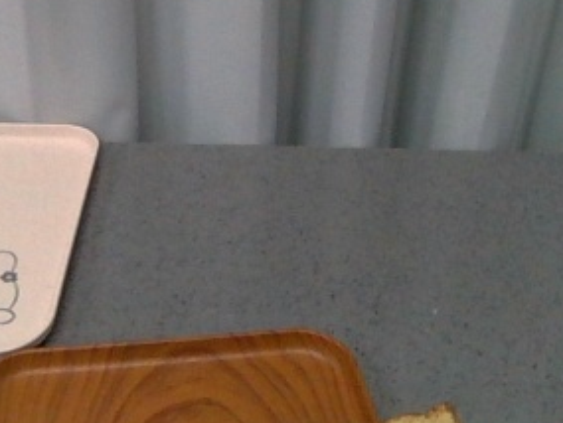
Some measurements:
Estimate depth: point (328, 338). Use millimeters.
Roughly 485 millimeters
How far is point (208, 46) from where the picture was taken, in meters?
Roughly 0.645 meters
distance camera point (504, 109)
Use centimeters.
Roughly 70.1 centimeters
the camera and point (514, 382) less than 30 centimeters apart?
No
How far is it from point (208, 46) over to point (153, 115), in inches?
Roughly 3.5 inches
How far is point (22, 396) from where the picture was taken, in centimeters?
Roughly 44.4 centimeters
